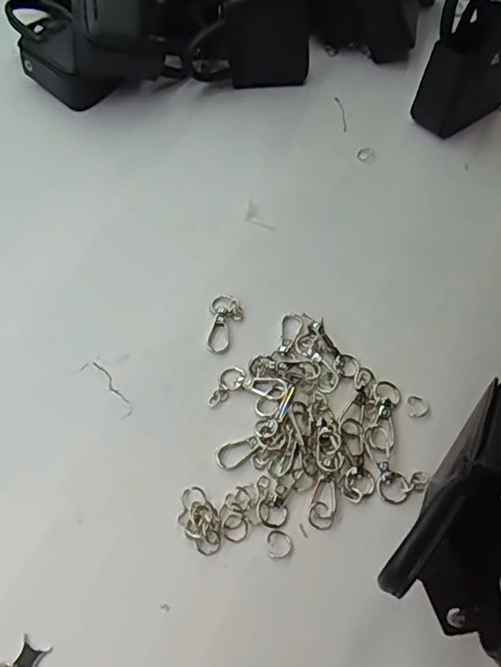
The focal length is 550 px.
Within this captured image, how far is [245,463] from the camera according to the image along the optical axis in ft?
0.932

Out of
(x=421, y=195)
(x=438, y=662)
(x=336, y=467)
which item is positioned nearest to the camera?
(x=438, y=662)

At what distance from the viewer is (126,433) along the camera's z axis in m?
0.291

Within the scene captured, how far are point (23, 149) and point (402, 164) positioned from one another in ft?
0.938

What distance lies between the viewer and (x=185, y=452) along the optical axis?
0.941 ft

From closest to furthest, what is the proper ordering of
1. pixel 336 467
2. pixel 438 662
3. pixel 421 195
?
pixel 438 662, pixel 336 467, pixel 421 195

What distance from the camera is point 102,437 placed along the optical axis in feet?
0.947

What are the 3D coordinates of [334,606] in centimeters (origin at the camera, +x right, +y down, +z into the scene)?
(3.8, 12.4, 25.3)

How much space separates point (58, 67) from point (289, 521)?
1.204ft

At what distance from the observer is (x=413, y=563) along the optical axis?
0.197 meters

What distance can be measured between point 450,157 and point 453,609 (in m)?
0.316

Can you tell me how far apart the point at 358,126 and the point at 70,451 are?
31.9 centimetres

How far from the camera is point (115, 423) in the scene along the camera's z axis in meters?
0.294

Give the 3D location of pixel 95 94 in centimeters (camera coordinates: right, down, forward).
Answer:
(-12.1, -18.7, 42.7)

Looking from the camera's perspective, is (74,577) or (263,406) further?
(263,406)

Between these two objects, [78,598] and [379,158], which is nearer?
[78,598]

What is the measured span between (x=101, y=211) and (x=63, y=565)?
25.0 cm

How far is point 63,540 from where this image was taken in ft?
0.859

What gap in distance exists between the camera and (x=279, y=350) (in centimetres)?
31.7

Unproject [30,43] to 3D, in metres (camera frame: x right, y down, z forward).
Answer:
(-0.171, -0.225, 0.420)

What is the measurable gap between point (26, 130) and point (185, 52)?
0.139m

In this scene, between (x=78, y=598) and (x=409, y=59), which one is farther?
(x=409, y=59)

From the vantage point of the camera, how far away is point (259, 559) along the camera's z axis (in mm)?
261
